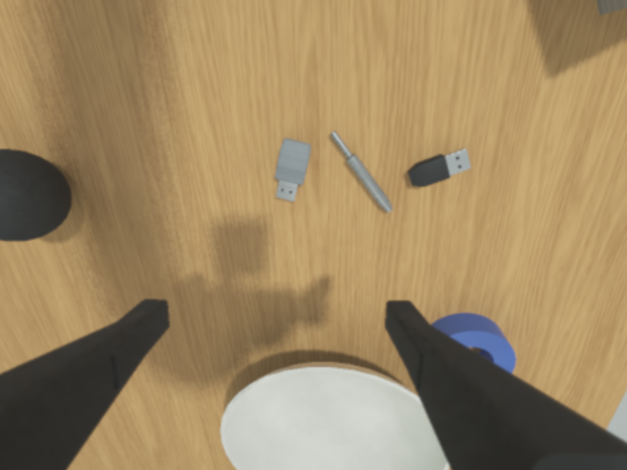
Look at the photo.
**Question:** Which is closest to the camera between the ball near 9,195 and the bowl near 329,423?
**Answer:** The ball.

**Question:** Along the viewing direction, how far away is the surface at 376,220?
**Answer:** 21.1 cm.

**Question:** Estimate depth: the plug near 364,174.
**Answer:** 19.2 cm.

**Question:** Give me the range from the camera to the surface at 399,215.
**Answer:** 20.8 cm.

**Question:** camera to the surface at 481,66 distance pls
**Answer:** 17.0 cm.

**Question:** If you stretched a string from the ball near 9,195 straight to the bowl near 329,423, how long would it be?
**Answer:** 29.0 cm.

